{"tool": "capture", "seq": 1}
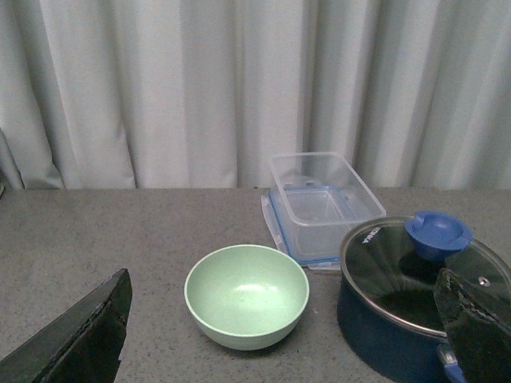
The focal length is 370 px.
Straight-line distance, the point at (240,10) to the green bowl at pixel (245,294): 41.9 cm.
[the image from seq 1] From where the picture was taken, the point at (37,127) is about 61.3 cm away.
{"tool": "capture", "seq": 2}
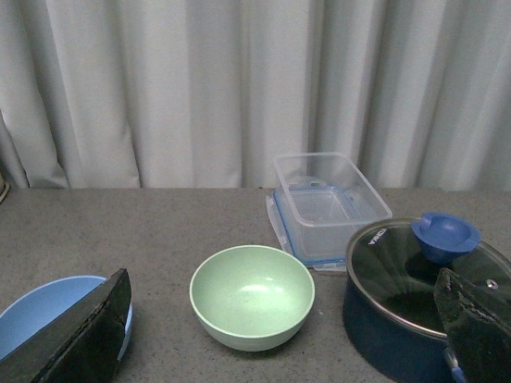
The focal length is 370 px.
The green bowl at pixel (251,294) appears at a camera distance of 44.4 cm.
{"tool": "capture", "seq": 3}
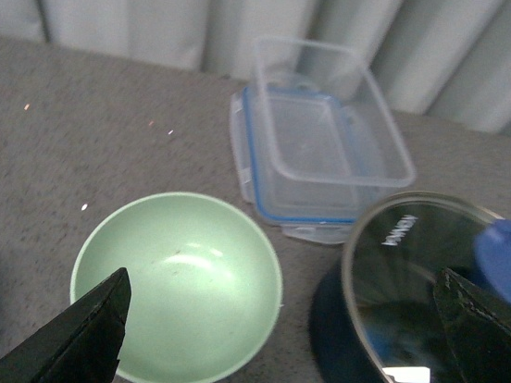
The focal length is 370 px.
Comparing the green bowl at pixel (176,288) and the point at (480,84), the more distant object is the point at (480,84).
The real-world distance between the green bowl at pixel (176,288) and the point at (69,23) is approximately 34.9 cm.
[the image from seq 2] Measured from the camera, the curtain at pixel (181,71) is 57.9 cm away.
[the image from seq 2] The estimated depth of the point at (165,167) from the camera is 67.5 cm.
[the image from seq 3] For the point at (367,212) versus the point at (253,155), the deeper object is the point at (253,155).
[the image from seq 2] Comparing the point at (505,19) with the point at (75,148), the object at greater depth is the point at (75,148).
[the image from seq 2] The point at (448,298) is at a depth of 9.6 cm.
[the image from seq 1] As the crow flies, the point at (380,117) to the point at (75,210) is 56.1 cm.
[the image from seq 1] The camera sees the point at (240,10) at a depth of 56.4 cm.
